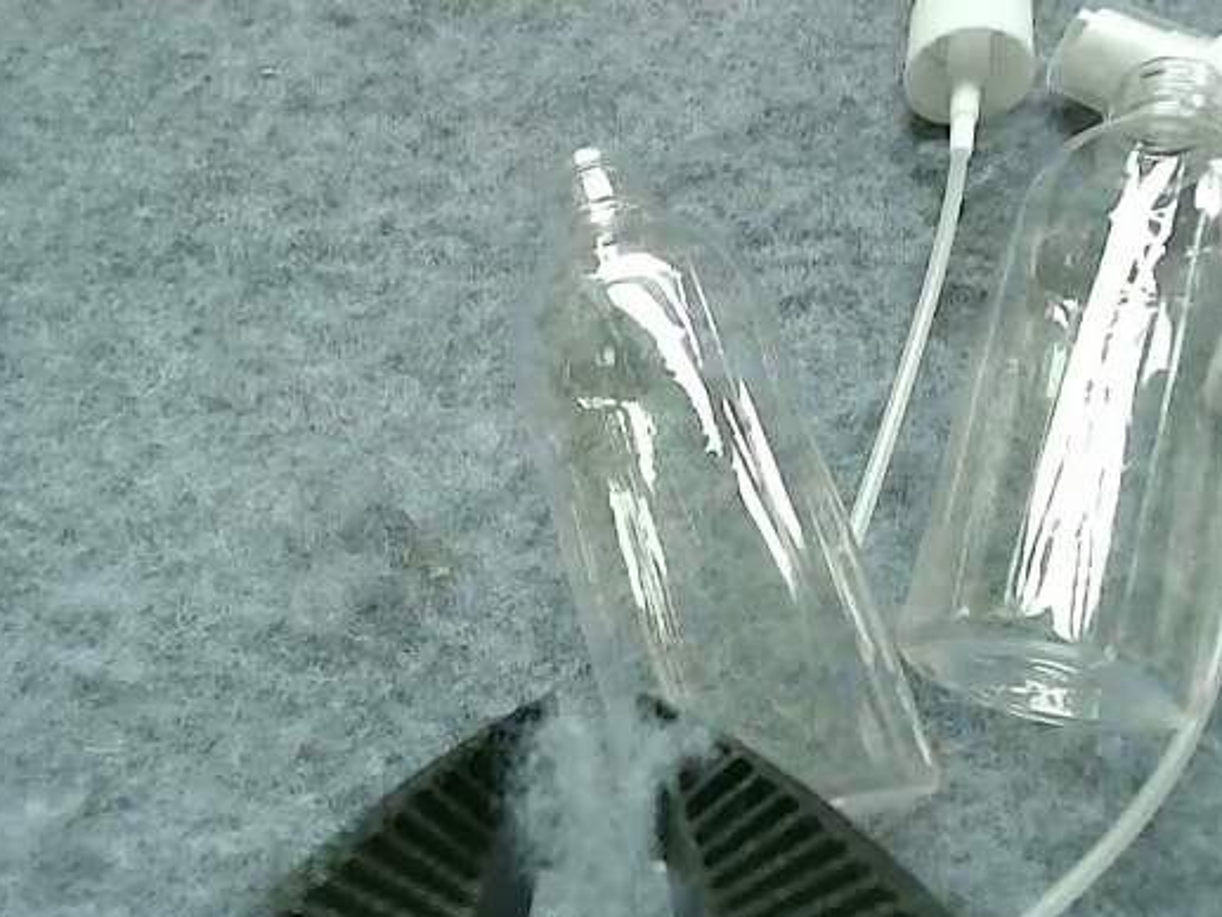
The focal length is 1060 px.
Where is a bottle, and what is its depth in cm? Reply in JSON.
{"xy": [1071, 556], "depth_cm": 15.7}
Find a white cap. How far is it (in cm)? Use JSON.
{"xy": [1109, 41], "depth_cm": 19.6}
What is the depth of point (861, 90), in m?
0.210
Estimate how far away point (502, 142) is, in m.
0.206
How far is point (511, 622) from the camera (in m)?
0.177
